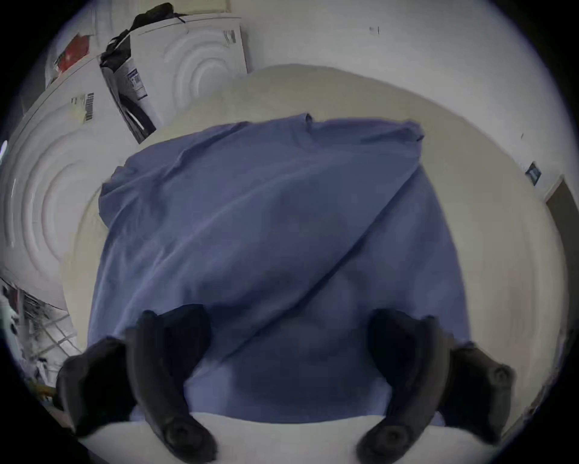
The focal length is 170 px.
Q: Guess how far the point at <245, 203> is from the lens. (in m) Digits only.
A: 0.166
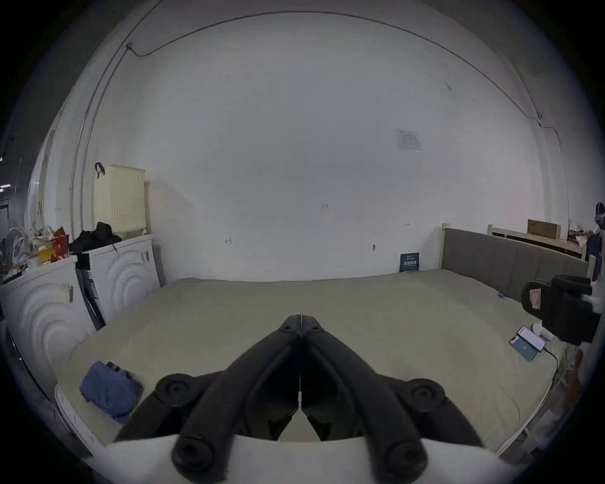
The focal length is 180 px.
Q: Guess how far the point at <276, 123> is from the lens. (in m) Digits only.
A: 1.006
